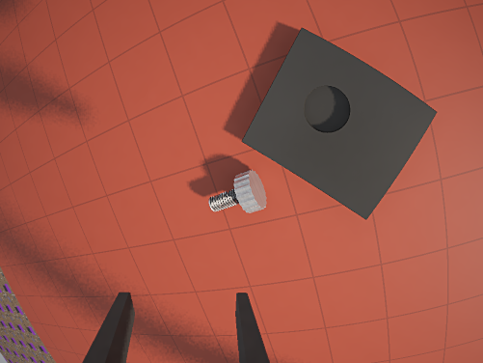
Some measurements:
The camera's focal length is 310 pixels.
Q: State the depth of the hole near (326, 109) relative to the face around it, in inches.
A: 0.3 in
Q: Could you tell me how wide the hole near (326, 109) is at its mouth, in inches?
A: 1.2 in
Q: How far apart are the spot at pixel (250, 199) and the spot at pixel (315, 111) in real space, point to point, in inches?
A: 2.9 in
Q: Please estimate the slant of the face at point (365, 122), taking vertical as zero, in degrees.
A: 90 degrees
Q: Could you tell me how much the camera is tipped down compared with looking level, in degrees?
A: 67 degrees
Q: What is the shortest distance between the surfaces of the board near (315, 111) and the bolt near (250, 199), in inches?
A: 0.6 in
